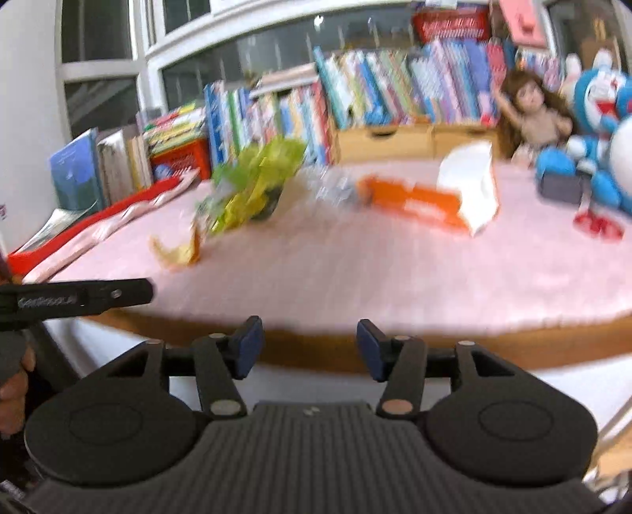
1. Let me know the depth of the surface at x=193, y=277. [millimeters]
~287 mm
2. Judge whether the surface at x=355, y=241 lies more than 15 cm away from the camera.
yes
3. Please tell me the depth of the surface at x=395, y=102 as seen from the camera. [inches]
~27.6 in
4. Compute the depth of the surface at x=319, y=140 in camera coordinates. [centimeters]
~75.9 cm
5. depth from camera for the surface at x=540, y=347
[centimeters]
~15.2 cm
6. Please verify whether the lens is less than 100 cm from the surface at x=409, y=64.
yes
